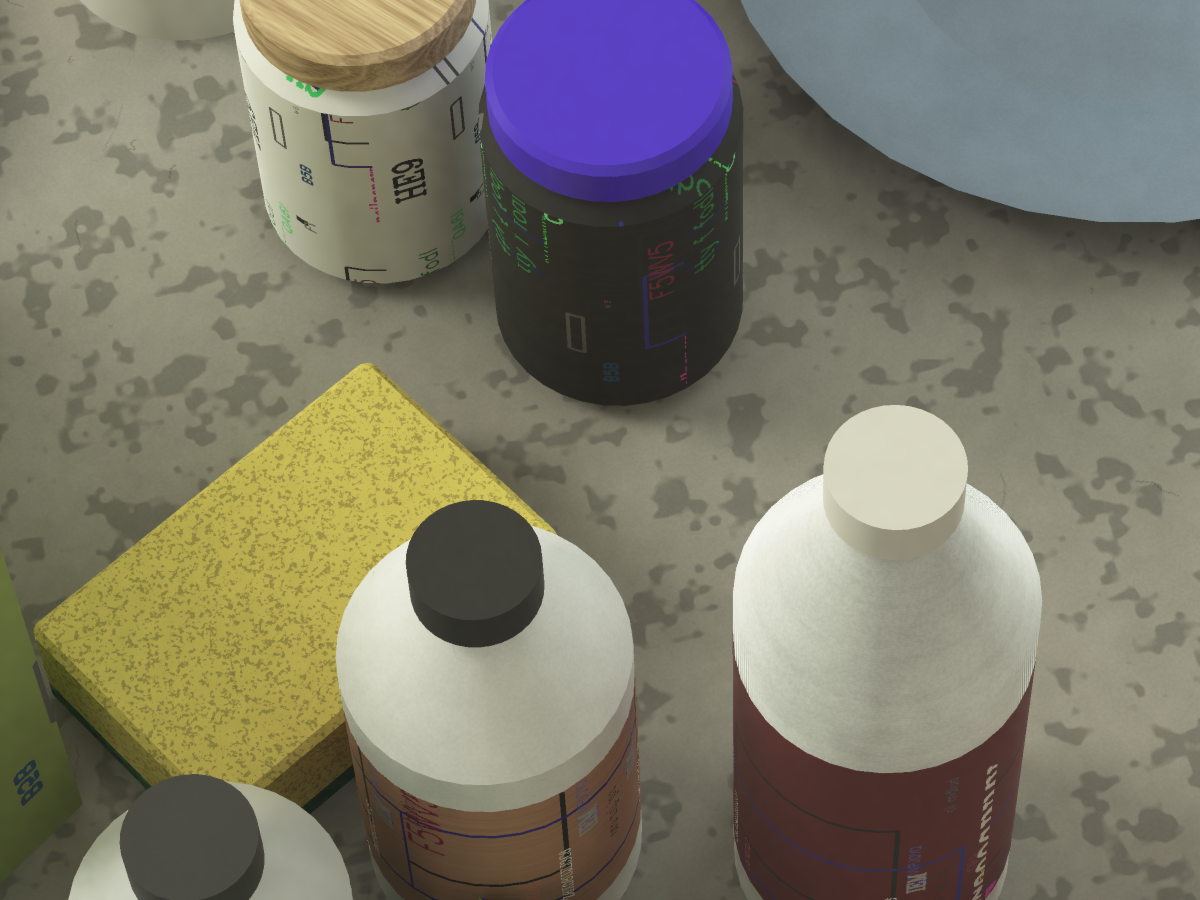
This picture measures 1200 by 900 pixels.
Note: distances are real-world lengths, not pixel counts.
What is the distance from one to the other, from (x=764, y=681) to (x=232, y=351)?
252 millimetres

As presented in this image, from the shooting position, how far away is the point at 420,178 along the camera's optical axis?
107.6 cm

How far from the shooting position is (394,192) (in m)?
1.077

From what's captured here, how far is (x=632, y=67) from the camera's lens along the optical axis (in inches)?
40.06

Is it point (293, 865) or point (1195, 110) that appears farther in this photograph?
point (1195, 110)

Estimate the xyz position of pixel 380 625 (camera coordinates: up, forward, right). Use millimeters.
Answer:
(-39, 940, -49)

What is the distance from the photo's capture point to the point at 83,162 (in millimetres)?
1143

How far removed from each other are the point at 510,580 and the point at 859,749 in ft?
0.277

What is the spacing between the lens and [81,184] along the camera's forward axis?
114.0 cm

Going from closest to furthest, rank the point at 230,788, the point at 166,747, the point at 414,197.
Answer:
the point at 230,788
the point at 166,747
the point at 414,197

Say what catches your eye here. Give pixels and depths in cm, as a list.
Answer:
- sponge (258, 597): 103.6 cm
- bottle (492, 714): 93.0 cm

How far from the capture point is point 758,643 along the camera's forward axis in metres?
0.911

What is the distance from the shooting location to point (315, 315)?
3.664ft

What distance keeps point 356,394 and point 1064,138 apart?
0.209m

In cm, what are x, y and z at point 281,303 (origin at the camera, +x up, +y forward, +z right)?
(3.9, 111.9, -8.5)

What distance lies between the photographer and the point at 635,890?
1.031 meters

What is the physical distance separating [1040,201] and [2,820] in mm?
319

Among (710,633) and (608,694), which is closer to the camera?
(608,694)
